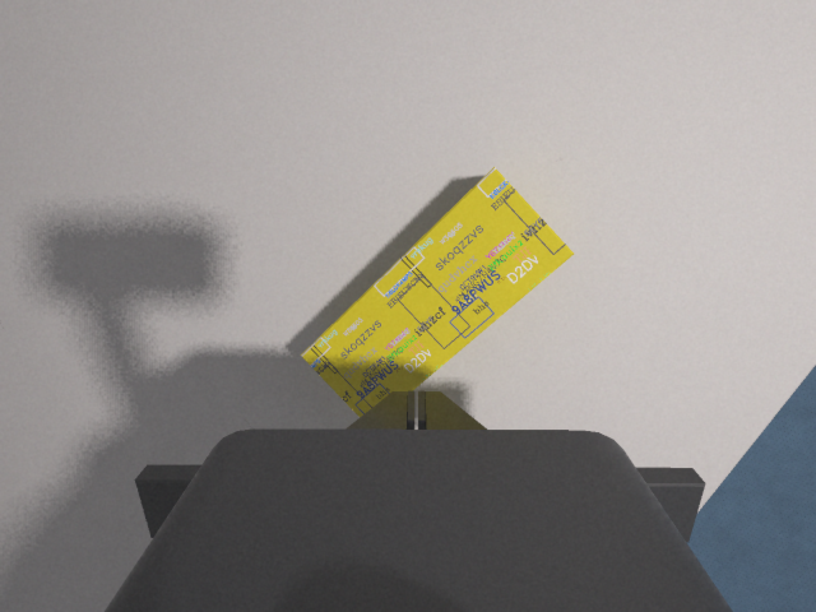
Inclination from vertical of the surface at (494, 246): 90°
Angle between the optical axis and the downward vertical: 16°
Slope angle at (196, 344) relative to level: 0°
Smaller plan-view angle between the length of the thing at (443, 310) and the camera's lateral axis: 44°
